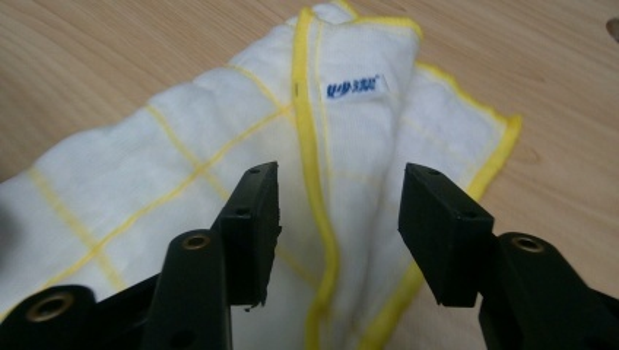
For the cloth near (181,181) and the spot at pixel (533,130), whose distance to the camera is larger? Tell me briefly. It's the spot at pixel (533,130).
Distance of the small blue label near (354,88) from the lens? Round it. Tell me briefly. It's roughly 14 centimeters from the lens.
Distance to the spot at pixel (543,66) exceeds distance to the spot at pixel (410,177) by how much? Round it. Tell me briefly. Roughly 11 centimeters.
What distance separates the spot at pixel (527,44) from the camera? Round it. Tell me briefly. Close to 21 centimeters.
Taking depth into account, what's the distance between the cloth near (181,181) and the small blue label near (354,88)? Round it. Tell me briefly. It's about 8 centimeters.
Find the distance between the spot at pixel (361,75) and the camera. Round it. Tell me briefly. Roughly 14 centimeters from the viewpoint.
